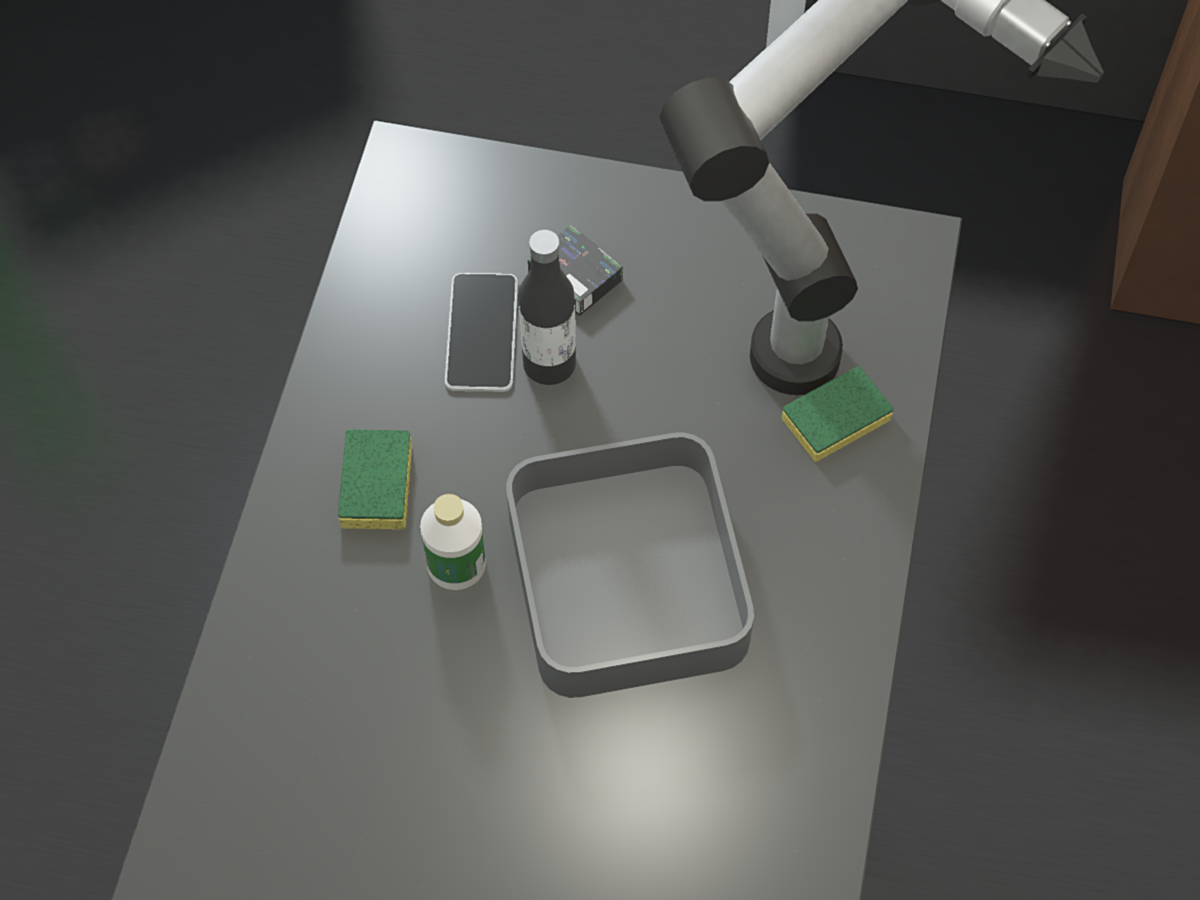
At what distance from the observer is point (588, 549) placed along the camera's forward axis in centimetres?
215.2

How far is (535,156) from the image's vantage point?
2.42 metres

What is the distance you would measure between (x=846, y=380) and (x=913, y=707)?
33.77 inches

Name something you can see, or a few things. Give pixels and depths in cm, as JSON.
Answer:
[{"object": "box", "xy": [586, 268], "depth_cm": 230.3}, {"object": "bin", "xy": [628, 565], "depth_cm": 214.2}]

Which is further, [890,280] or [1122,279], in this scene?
[1122,279]

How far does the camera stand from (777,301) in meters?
2.17

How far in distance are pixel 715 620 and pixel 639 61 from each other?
1675mm

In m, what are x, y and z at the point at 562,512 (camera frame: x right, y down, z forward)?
(-0.040, 0.067, 2.174)

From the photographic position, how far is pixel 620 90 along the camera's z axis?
351.3 centimetres

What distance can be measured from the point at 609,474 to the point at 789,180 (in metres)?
1.35

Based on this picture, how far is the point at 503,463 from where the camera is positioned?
220.8 centimetres

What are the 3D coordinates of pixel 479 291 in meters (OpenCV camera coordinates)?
(-0.138, -0.182, 2.311)

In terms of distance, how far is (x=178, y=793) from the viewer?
2.02m

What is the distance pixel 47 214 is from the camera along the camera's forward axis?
338.2 centimetres

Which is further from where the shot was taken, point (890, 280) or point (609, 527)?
point (890, 280)

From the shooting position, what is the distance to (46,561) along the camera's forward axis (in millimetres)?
3058

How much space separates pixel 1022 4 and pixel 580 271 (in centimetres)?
58.4

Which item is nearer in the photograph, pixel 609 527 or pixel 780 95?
pixel 780 95
